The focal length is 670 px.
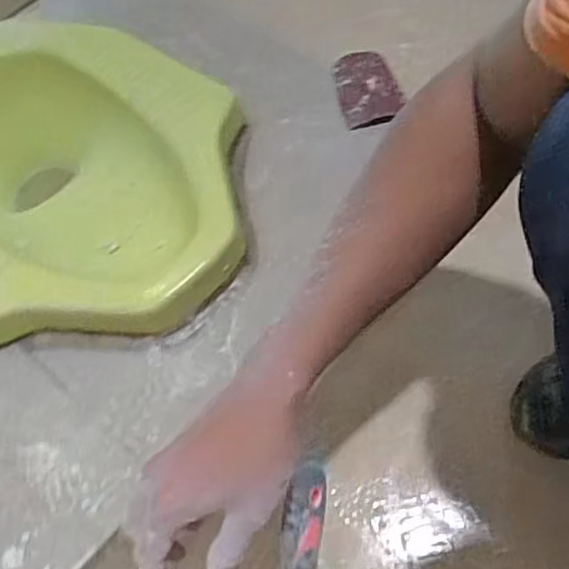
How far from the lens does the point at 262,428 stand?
40.6 cm

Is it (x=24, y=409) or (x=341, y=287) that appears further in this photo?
(x=24, y=409)

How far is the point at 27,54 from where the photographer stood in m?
0.787

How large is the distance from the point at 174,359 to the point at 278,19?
64.0cm

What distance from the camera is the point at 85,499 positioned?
0.576 meters

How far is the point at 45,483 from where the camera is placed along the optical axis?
1.917ft

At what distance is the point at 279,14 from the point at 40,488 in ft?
2.500

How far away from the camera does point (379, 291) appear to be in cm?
42.6

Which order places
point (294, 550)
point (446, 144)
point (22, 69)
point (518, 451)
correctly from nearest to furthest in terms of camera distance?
point (446, 144) → point (294, 550) → point (518, 451) → point (22, 69)

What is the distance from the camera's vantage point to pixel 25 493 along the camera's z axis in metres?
0.583

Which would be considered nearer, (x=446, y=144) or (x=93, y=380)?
(x=446, y=144)

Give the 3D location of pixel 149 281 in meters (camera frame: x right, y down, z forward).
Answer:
(-0.126, -0.003, 0.633)

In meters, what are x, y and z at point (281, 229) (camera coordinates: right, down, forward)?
(-0.003, -0.056, 0.676)

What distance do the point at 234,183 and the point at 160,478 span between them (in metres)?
0.376

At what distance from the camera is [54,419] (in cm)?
61.2

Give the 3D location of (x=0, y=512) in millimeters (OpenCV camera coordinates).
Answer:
(-239, 192, 578)

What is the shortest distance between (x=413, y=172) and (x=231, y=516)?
0.786 ft

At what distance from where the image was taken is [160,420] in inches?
23.46

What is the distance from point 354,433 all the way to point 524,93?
1.220 feet

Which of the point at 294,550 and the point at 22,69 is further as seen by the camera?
the point at 22,69

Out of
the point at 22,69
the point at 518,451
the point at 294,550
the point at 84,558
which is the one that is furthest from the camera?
the point at 22,69

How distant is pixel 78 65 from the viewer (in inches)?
31.45

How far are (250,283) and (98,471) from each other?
21.8 centimetres
